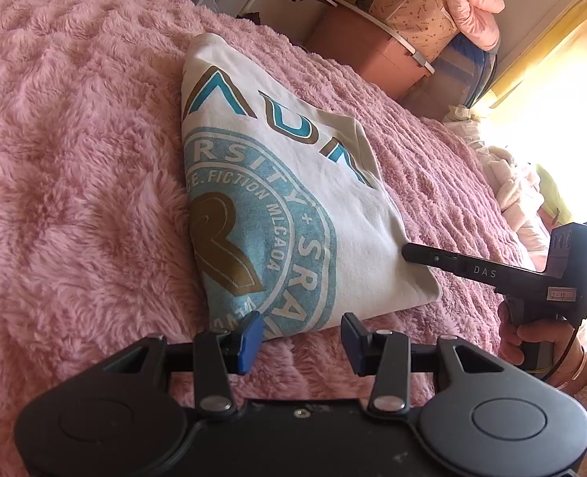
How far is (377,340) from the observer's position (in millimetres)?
95

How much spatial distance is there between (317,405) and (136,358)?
0.184 feet

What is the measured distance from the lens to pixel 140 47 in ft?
0.80

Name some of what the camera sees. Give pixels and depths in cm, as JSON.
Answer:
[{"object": "folded white shirt", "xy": [295, 210], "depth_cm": 20.7}, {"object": "pink fleece bed", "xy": [77, 166], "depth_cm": 14.3}]

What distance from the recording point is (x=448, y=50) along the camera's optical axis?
4.001ft

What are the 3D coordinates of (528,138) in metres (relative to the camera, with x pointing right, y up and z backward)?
(1.274, 0.564, -1.167)

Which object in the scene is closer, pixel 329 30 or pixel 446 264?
pixel 446 264

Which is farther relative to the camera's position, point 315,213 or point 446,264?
point 446,264

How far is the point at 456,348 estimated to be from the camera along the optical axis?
0.255ft

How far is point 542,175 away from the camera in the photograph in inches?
45.34

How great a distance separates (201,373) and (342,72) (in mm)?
949

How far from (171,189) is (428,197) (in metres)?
0.46

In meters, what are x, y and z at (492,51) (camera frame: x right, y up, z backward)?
(1.030, 1.003, -1.060)

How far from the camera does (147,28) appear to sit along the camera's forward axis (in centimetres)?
28.1

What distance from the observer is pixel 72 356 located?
3.87 inches

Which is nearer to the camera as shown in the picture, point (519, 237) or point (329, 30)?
point (519, 237)

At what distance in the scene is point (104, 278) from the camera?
131mm

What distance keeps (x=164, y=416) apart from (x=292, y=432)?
2.8 centimetres
